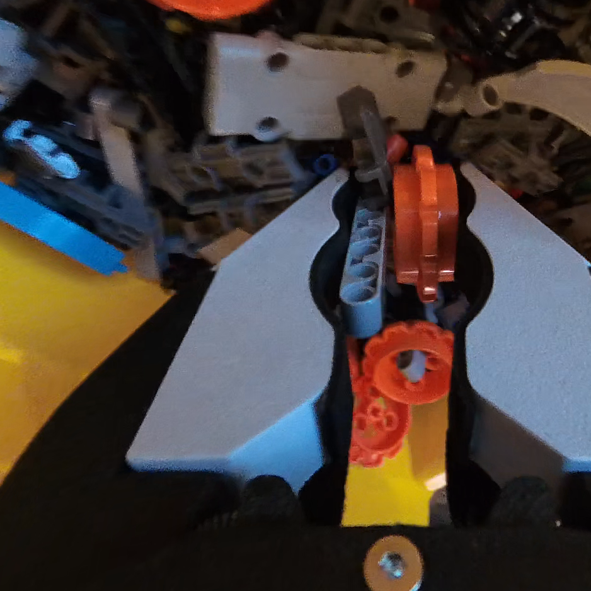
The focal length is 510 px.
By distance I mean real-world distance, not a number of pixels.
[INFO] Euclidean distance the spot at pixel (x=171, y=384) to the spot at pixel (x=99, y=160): 0.094 m
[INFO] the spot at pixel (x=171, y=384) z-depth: 0.082 m
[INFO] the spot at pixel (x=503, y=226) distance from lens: 0.097 m
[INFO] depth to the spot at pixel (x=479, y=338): 0.078 m
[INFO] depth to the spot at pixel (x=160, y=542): 0.066 m
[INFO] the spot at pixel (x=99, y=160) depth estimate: 0.153 m
